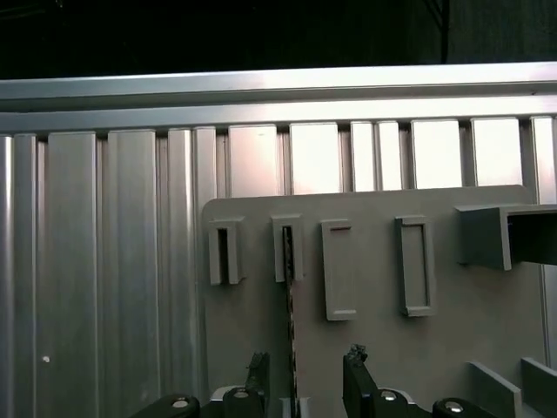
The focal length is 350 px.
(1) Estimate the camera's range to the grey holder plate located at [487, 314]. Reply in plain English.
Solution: Roughly 21.3 cm.
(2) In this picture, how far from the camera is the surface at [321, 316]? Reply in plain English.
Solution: 21.2 cm from the camera.
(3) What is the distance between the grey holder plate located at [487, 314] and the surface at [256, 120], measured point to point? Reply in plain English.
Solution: My estimate is 19.0 cm.
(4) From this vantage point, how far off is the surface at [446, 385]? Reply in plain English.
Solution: That's 21.1 cm.
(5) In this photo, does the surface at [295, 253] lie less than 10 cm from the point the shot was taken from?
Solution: No.
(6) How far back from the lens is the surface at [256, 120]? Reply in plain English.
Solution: Approximately 22.3 cm.
